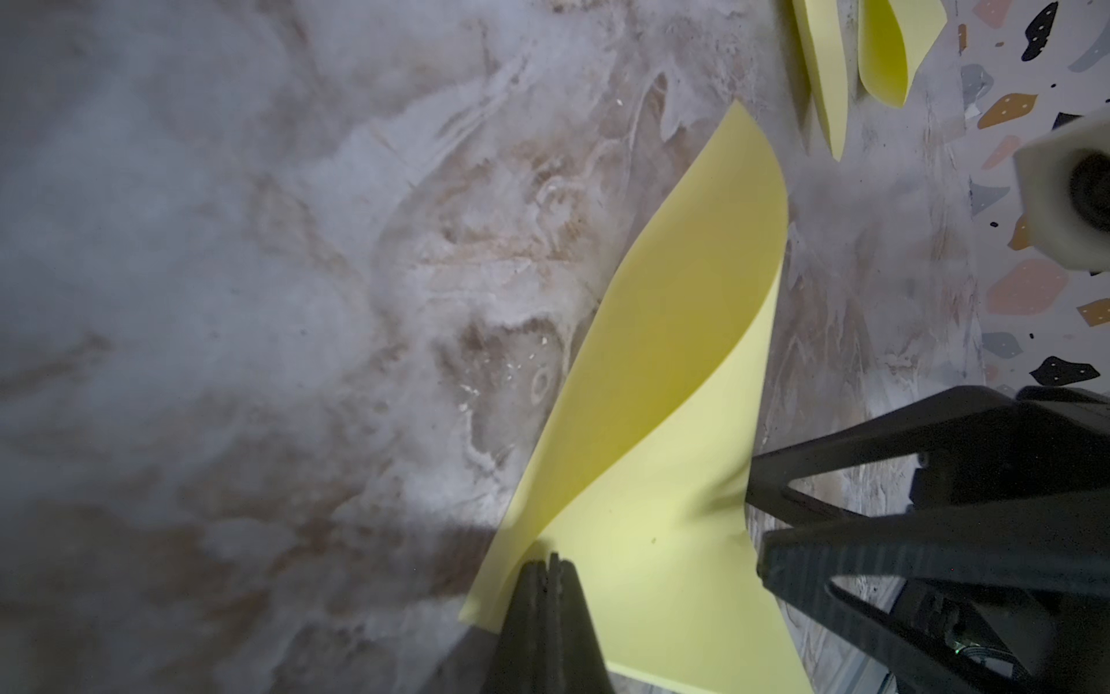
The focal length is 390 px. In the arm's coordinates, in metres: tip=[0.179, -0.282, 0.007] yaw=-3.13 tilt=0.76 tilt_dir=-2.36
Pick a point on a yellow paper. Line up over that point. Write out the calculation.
Yellow paper: pixel (630, 493)
Spot straight below the gripper: (544, 572)
Offset right in the picture ≈ 0.024 m
Offset up in the picture ≈ 0.016 m
Picture right, in the arm's axes = (cos(yaw), sin(yaw)) = (cos(-3.13), sin(-3.13)) = (-1.000, -0.012)
Picture up, in the arm's axes = (-sin(yaw), cos(yaw)) = (0.012, -1.000)
Move = offset right × picture right + offset up × picture up = 0.024 × (-1.000, -0.012) + 0.016 × (0.012, -1.000) = (-0.024, -0.016) m
Target = tip + move = (0.179, -0.282) + (-0.024, -0.016) = (0.155, -0.298) m
Length of the move = √((-0.024)² + (-0.016)²) = 0.029 m
Lined up before moving (within 0.02 m)? 0.029 ≥ 0.02, so no
